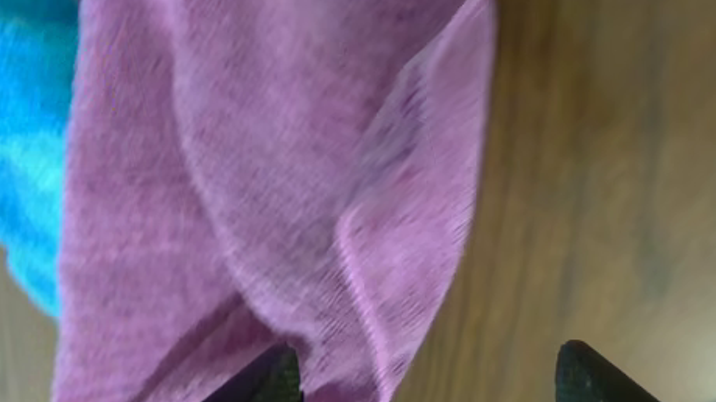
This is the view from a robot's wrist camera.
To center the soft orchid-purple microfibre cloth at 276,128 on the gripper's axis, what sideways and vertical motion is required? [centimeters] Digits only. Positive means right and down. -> [-5.0, -2.1]
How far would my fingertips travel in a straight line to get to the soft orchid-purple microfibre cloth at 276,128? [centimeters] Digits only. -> 10.8
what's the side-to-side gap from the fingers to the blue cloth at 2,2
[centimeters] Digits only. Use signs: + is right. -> -14.3
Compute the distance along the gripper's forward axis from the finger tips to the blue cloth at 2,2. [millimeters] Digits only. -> 108
